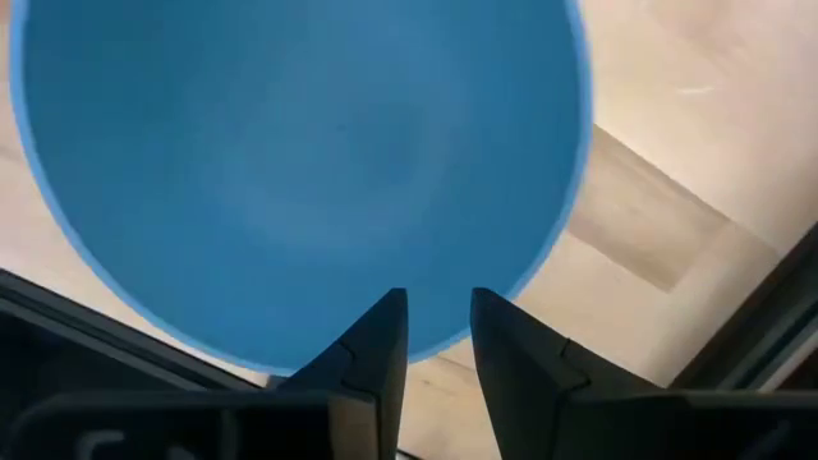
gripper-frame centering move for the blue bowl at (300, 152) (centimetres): 5.5 left; 2.6 up
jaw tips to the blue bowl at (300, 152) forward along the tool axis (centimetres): 7.7
